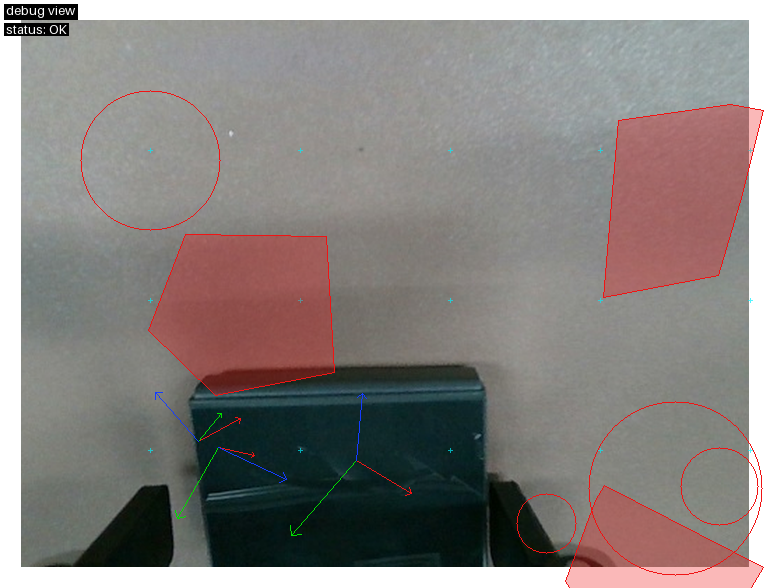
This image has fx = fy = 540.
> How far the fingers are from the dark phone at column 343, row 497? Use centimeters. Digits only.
3.6
